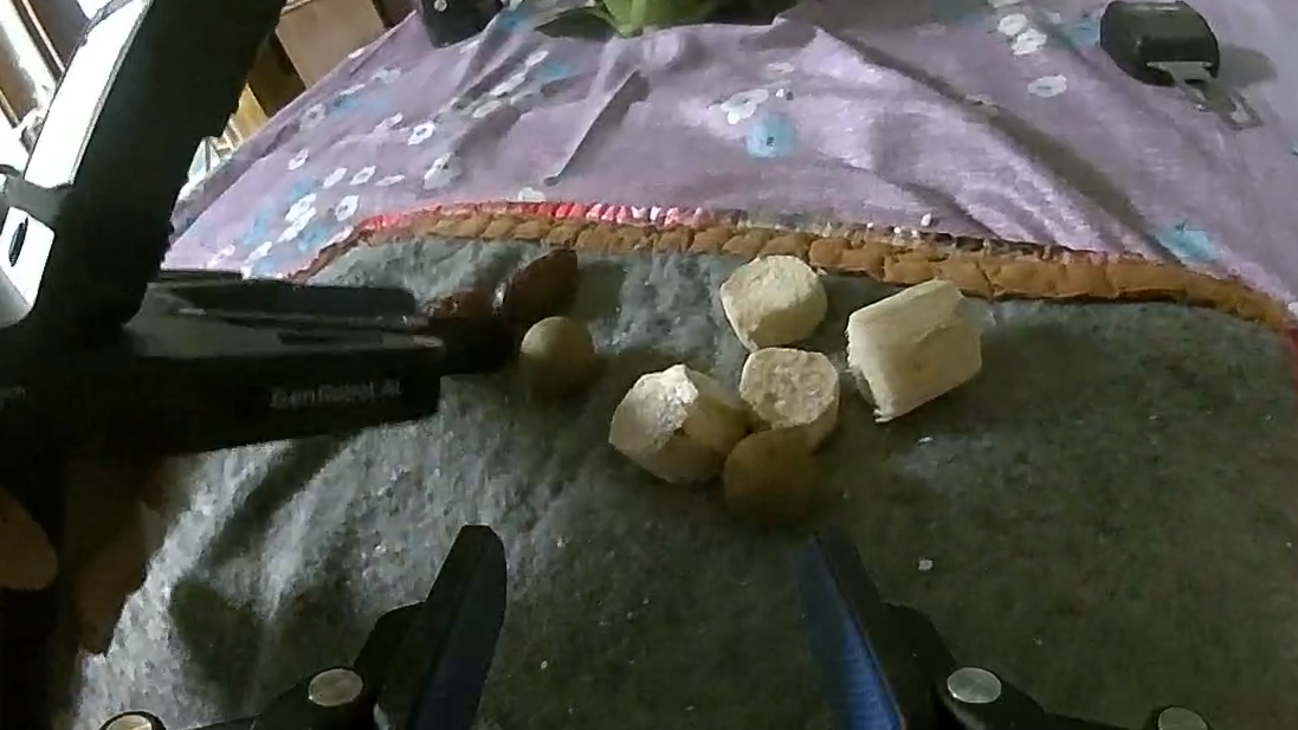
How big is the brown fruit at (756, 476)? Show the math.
Real span ≈ 2.2 cm
Edge pixels: (721, 476), (819, 476)
Apparent span = 819 - 721 = 98 px
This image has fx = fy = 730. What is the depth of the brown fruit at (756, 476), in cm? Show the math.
Distance = focal length × real span / apparent span = 730 × 2.2 / 98 = 16.4 cm
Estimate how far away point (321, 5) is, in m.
1.460
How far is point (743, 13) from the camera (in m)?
0.380
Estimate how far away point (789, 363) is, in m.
0.179
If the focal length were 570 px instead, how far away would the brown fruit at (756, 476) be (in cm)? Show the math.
Distance = focal length × real span / apparent span = 570 × 2.2 / 98 = 12.8 cm
